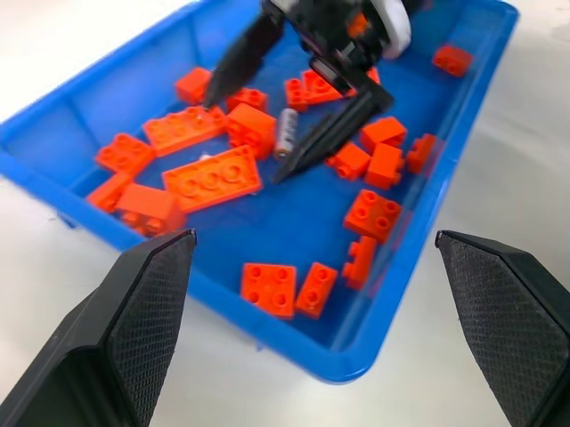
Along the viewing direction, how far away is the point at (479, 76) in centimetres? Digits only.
24.2
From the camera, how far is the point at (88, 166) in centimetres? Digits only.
24.1
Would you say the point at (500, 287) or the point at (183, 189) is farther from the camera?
point at (183, 189)
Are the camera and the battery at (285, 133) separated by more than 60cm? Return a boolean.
False
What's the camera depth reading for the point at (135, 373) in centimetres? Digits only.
6.4
